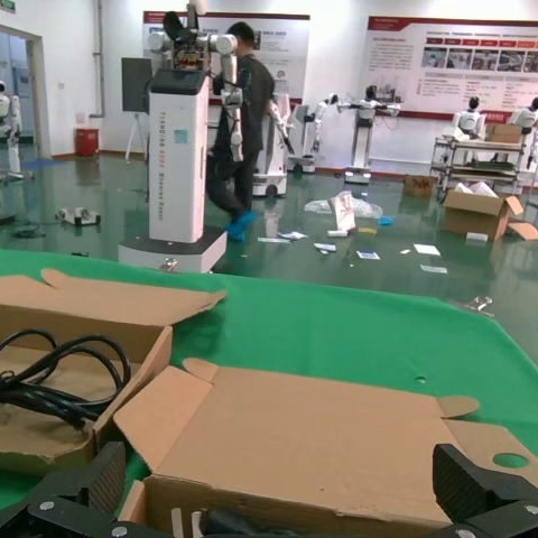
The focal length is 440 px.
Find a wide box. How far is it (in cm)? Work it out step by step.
Location: (471, 213)
Endpoints: (491, 240), (495, 198)
Size in the image = sqrt((495 - 491)^2 + (240 - 198)^2) = 42 px
True size: about 41.0 cm
Distance from the camera = focal length * true size / size in the image = 440 * 41.0 / 42 = 429.5 cm
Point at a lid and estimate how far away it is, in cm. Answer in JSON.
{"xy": [98, 299], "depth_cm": 63.9}
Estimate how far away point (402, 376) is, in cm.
52.2
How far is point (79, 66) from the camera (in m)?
6.482
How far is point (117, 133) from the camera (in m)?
6.984
